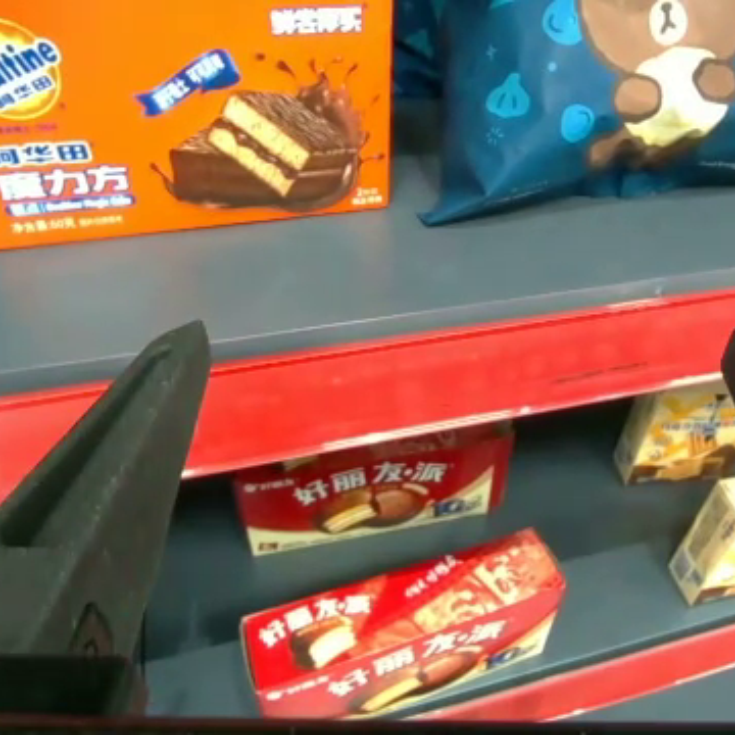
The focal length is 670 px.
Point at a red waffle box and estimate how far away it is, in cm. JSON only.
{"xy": [356, 650], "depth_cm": 47.3}
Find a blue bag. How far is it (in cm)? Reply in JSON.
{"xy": [619, 99], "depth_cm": 28.5}
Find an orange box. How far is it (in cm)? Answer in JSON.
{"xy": [133, 119], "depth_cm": 26.3}
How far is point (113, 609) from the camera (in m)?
0.083
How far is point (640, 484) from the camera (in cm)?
73.7
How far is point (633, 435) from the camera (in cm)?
70.7
